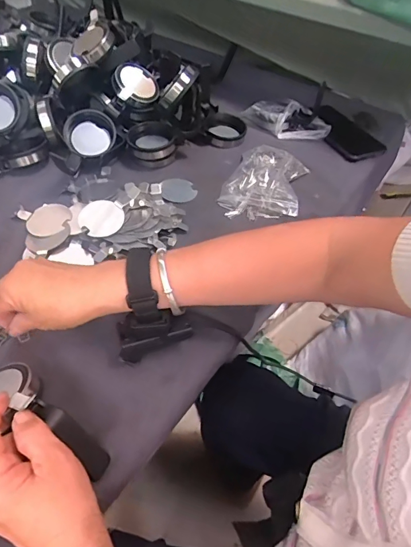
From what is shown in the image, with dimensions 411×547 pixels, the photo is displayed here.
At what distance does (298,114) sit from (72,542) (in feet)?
2.21

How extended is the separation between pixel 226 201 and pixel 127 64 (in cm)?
26.9

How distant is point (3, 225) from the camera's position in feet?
1.70

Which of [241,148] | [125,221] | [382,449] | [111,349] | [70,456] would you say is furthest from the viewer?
[241,148]

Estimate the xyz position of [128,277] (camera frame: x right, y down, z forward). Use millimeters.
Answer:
(-68, 4, 368)

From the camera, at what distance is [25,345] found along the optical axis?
0.41 m

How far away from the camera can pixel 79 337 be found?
42.2 centimetres

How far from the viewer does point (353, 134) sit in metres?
0.70

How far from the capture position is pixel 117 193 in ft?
1.83

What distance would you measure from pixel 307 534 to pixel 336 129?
610 millimetres

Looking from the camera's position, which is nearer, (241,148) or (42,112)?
(42,112)

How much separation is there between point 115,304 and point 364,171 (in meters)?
0.49

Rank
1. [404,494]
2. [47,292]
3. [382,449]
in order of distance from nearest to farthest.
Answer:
[404,494], [382,449], [47,292]

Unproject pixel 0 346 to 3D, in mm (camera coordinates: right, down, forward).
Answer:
(-203, 72, 410)

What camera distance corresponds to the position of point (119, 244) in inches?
19.64

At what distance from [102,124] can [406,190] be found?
1.23 metres

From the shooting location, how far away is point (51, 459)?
28.3 cm

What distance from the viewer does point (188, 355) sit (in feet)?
1.38

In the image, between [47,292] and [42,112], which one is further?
[42,112]

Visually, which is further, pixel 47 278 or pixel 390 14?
pixel 390 14

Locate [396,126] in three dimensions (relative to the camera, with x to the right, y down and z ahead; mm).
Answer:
(340, -263, 749)

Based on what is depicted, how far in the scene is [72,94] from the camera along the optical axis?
2.026ft

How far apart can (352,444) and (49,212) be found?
42.7 cm
